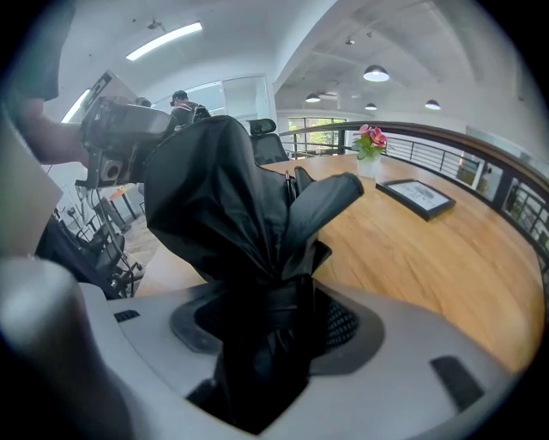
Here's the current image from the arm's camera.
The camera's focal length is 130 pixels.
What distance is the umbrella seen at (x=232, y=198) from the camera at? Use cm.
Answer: Around 8.7 cm.
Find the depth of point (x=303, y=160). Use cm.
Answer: Around 59.0 cm.
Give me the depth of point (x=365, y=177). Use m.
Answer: Around 0.339 m.
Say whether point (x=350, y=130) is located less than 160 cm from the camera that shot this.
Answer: Yes.
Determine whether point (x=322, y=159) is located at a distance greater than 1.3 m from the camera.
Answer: No.
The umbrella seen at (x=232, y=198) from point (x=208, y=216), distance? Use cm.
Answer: Around 2.1 cm.
